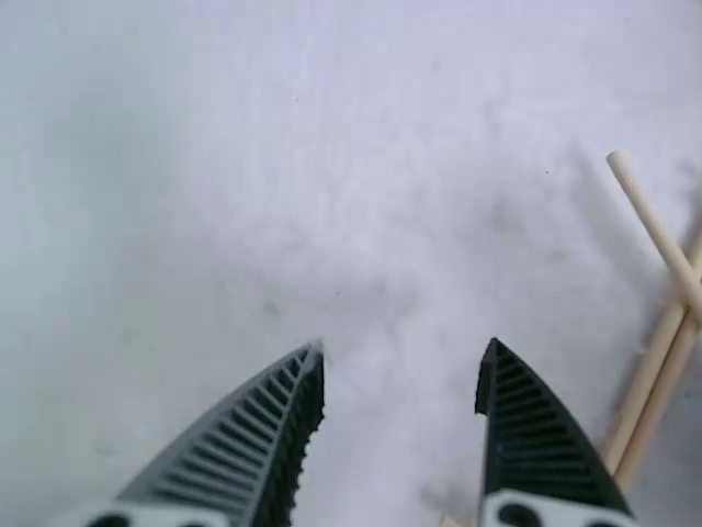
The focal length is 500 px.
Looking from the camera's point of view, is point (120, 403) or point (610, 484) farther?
point (120, 403)

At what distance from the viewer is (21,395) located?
163 millimetres

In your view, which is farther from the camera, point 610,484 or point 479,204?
point 479,204

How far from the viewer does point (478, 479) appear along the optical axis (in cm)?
15.1

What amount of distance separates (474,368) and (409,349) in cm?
2.0

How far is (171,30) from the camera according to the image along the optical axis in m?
0.167

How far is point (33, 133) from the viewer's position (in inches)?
6.67

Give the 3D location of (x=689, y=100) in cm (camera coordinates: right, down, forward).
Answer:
(10.7, -4.8, 15.3)

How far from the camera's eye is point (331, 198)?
16.0cm

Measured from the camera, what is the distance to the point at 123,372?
16.1 centimetres

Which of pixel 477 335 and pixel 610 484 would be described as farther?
pixel 477 335

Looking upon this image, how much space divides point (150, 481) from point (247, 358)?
2.93 inches

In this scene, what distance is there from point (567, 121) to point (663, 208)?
0.127 feet

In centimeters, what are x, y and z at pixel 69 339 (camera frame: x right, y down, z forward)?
(-8.8, 2.7, 16.3)

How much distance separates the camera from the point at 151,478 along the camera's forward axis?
0.279 ft

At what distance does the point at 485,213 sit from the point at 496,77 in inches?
1.70

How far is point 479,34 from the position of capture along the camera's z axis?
0.159 metres
